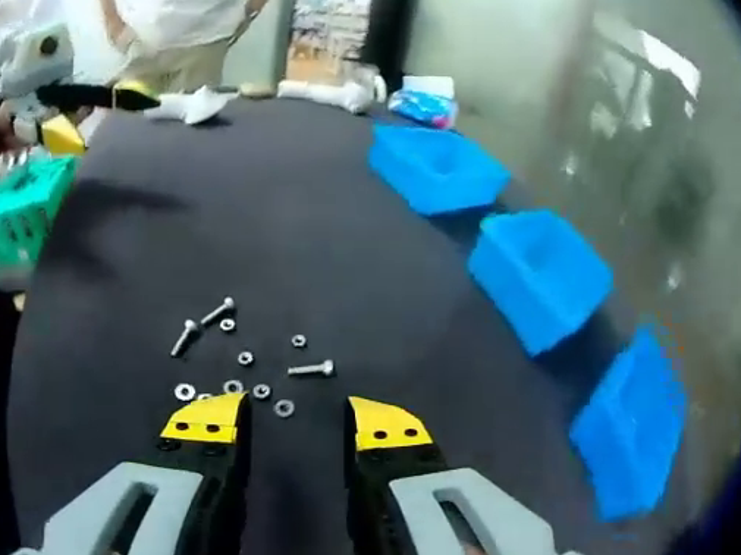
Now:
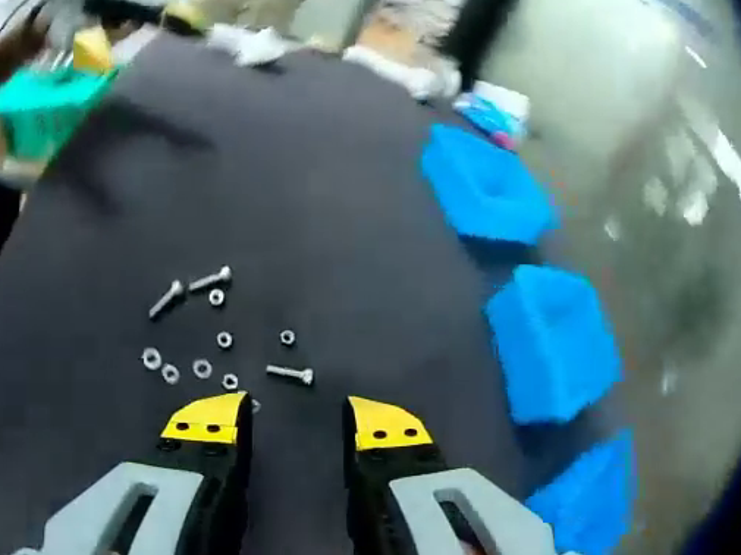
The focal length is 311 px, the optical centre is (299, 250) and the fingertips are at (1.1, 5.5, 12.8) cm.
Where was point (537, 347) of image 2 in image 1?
[528, 286]
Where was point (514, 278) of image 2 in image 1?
[482, 232]
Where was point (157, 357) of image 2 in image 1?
[190, 389]
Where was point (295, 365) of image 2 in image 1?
[313, 361]
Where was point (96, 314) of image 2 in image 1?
[122, 367]
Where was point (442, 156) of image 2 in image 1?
[388, 151]
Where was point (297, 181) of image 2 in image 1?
[267, 212]
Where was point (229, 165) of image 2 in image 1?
[205, 213]
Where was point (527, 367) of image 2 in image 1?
[525, 306]
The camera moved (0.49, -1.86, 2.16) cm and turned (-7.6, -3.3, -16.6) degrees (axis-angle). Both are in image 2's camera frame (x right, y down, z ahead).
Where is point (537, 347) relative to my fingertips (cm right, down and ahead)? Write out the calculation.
Same point in image 1: (528, 286)
Lens distortion: too large to triangulate
Depth ≈ 16.5 cm
Right of the camera ≈ 16.9 cm
Down from the camera ≈ 6.9 cm
From the fingertips = (right, down, depth) - fingertips = (16.9, 6.9, 16.5) - (1.1, 5.5, 12.8) = (15.8, 1.4, 3.7) cm
Between the fingers? no
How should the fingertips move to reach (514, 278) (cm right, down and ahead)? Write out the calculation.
Same point in image 1: (482, 232)
Lens distortion: large, but it mostly cancels out here
With the camera's turn undone = (482, 232) rotated by (7.6, 3.3, 16.6) degrees = (511, 248)
Disparity in y = 248 - 278 = -30 px
Pixels from centre = 248 - 250 = -2 px
Depth = (focal length × move down - pixels from centre × move ahead) / disparity = (311 × (-1.86) - (-2) × 2.16) / (-30) = (-578.46 - (-4.32)) / (-30) = -574.14 / (-30) = 19.1 cm
Right of the camera ≈ 15.9 cm
Down from the camera ≈ 2.1 cm
From the fingertips = (right, down, depth) - fingertips = (15.9, 2.1, 19.1) - (1.1, 5.5, 12.8) = (14.8, -3.4, 6.3) cm
Between the fingers? no
